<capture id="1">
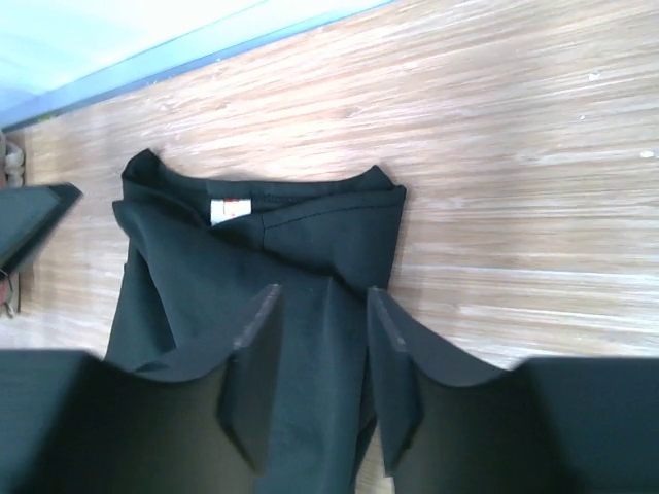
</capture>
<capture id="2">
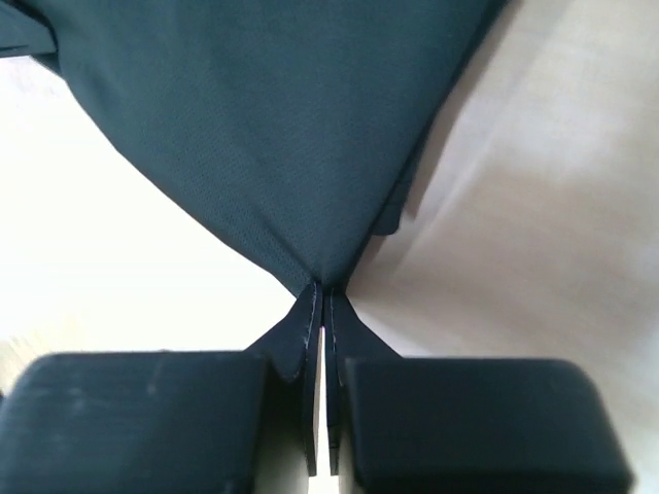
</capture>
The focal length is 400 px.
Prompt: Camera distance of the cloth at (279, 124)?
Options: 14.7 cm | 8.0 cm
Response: 14.7 cm

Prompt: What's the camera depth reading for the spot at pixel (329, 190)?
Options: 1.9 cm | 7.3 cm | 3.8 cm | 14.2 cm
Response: 14.2 cm

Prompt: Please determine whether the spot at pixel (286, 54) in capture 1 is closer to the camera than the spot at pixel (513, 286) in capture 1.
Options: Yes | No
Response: No

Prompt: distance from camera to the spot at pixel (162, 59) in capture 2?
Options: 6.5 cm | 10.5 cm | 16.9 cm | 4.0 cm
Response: 16.9 cm

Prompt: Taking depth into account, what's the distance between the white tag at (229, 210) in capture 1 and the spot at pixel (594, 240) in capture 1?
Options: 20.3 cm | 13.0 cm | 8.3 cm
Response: 20.3 cm

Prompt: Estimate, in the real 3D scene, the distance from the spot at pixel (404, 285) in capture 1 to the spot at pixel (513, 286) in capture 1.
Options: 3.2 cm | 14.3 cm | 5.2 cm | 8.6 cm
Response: 5.2 cm

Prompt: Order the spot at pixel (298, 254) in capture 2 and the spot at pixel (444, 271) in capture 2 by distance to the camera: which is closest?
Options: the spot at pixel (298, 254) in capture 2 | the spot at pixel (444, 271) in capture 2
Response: the spot at pixel (444, 271) in capture 2

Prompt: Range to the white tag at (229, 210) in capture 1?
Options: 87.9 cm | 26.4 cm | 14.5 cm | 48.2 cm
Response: 26.4 cm

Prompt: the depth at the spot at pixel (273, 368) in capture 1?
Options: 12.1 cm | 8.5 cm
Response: 12.1 cm

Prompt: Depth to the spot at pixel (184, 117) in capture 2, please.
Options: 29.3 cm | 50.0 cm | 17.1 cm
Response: 17.1 cm

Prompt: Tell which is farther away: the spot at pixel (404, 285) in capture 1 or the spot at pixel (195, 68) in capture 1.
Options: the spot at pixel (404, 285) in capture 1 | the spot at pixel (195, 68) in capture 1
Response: the spot at pixel (195, 68) in capture 1

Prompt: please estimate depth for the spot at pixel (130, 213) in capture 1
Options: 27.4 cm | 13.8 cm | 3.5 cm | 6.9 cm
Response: 27.4 cm

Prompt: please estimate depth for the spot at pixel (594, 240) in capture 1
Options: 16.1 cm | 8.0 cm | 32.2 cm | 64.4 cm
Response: 16.1 cm

